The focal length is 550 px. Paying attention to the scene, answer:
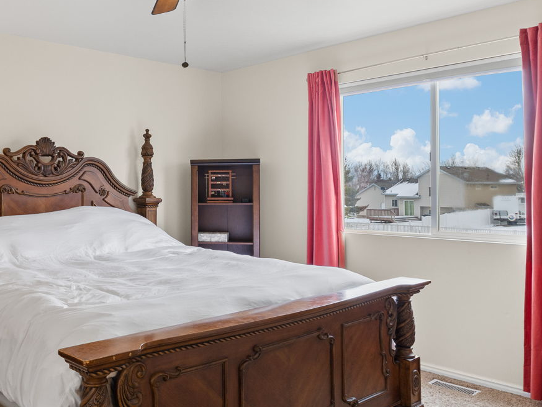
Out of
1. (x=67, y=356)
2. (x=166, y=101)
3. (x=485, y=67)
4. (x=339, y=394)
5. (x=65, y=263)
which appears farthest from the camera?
(x=166, y=101)

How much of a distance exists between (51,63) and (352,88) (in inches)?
98.2

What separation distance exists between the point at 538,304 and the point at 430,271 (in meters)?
0.74

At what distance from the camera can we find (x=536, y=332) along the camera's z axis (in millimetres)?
3835

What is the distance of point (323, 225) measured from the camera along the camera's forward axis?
4734 millimetres

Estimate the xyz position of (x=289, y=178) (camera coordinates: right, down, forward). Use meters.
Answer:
(0.11, -0.24, 5.12)

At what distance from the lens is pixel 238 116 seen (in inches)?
217

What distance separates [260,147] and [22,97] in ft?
7.52

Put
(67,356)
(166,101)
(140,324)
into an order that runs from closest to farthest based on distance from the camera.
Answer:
1. (67,356)
2. (140,324)
3. (166,101)

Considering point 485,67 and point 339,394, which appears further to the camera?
point 485,67

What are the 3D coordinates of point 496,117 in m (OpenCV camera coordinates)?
(1.48, -0.60, 4.21)

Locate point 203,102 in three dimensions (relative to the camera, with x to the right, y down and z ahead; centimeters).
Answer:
(-72, -104, 552)

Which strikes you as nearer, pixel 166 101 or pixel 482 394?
pixel 482 394

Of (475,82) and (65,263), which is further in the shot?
(475,82)

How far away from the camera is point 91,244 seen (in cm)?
372

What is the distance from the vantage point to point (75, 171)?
14.0ft

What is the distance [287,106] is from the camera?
510 centimetres

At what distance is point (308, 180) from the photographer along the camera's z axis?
4898 millimetres

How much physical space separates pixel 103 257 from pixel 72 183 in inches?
34.9

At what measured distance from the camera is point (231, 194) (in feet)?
17.2

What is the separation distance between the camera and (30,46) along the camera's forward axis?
399 cm

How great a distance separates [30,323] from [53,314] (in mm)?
106

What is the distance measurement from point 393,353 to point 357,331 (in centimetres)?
43
